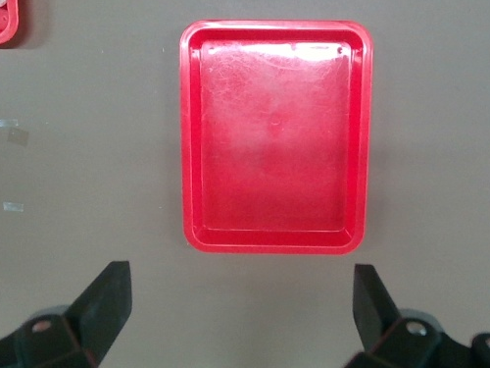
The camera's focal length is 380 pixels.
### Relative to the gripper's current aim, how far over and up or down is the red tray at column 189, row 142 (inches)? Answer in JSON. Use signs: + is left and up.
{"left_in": 4, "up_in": 0}

